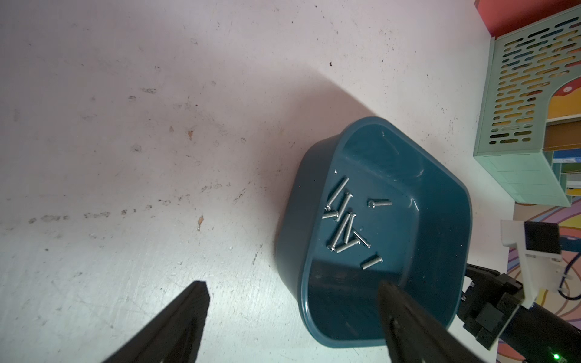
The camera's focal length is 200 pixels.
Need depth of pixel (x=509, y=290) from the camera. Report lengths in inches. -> about 9.8 inches
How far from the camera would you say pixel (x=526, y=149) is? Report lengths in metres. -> about 0.349 metres
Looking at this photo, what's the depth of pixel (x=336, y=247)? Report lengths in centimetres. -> about 22.5 centimetres
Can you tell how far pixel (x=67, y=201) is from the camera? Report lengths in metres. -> about 0.120 metres
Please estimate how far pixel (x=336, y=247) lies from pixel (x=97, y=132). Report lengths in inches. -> about 8.7 inches
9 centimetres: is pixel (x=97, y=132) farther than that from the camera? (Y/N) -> Y
